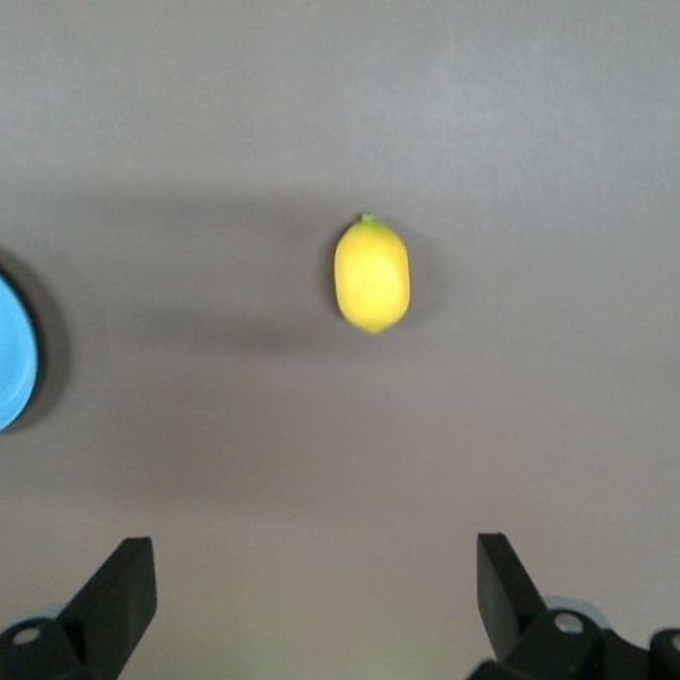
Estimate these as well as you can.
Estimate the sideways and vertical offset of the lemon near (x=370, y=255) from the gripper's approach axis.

right 1.0 inches, up 3.7 inches

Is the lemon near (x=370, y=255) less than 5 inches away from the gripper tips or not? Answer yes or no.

no

